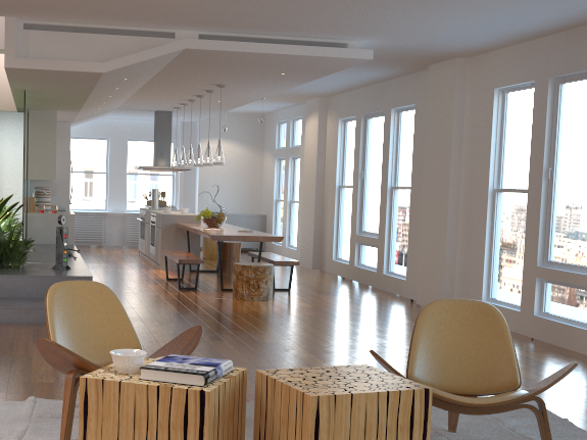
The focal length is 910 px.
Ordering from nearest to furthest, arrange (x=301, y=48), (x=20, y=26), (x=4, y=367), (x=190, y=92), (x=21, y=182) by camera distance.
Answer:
(x=4, y=367) → (x=20, y=26) → (x=301, y=48) → (x=190, y=92) → (x=21, y=182)

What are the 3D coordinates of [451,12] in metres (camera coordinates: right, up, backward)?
(1.23, 1.63, -7.39)

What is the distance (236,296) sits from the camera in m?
10.3

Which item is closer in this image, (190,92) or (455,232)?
(455,232)

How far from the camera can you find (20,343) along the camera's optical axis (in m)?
6.92

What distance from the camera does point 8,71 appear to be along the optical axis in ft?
26.8

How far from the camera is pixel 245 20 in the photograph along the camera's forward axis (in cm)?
788

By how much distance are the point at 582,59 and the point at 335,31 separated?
6.88 feet

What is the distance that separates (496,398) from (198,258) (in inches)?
282

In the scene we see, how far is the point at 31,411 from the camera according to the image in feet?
15.8

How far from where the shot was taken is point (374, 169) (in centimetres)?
1258

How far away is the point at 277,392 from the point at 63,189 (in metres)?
12.2

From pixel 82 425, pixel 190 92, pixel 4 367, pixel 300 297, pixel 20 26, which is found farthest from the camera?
pixel 190 92

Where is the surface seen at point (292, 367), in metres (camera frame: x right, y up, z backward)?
(-0.01, -1.06, -6.54)

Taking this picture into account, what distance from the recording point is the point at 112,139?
17.9 m

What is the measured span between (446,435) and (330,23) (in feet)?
13.9

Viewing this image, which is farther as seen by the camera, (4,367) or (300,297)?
(300,297)

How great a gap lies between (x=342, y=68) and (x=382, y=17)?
6.17 ft

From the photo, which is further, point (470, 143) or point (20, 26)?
point (470, 143)

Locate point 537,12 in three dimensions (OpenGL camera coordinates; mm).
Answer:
(1880, 1604, -7354)

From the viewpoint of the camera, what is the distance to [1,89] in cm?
1297

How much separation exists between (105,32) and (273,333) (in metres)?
3.14

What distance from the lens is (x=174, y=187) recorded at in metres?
18.3
